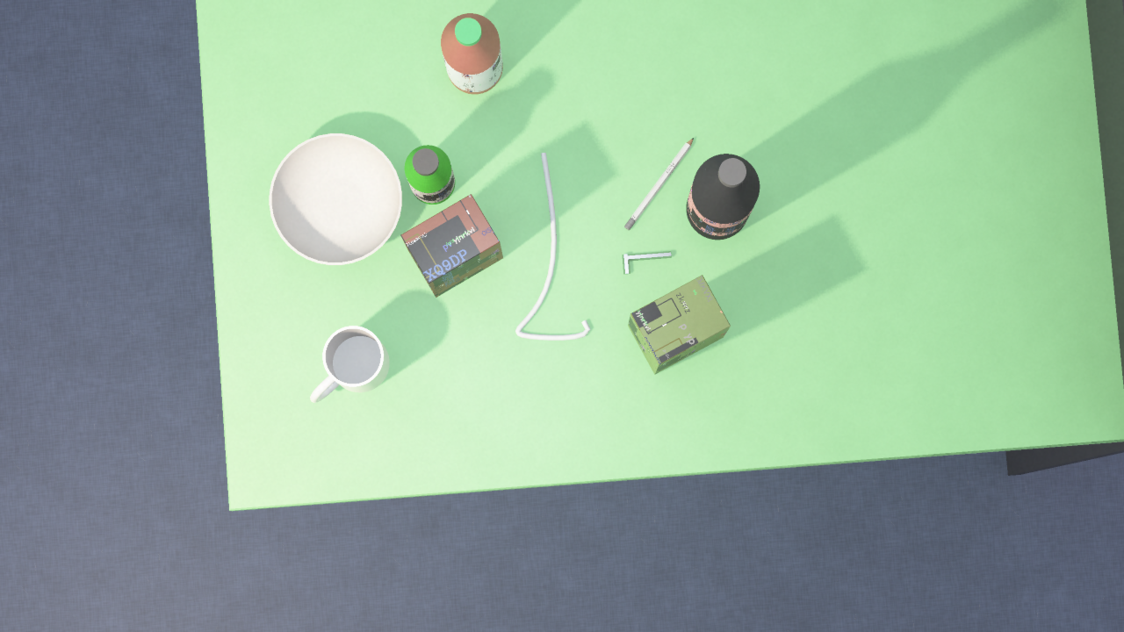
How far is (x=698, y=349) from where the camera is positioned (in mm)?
3189

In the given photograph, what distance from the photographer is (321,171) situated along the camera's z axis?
127.19 inches

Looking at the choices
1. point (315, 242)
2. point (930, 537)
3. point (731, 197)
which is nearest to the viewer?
point (731, 197)

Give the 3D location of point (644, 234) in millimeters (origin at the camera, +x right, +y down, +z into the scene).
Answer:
(100, -98, 3229)

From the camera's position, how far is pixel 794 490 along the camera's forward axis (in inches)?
161.13

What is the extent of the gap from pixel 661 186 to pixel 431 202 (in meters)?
0.278

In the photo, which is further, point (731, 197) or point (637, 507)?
point (637, 507)

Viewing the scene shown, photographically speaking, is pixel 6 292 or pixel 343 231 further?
pixel 6 292

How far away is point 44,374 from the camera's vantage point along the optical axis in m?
4.113

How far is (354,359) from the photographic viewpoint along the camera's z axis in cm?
321.1

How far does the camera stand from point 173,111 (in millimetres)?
4151

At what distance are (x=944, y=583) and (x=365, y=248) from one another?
129.3 centimetres

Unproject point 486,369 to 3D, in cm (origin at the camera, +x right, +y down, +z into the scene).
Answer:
(-9.1, 6.5, 321.4)

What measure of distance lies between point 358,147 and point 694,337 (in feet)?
1.564

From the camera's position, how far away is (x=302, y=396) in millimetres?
3211

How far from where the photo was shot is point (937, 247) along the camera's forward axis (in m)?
3.226

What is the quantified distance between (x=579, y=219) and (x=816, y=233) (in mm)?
286
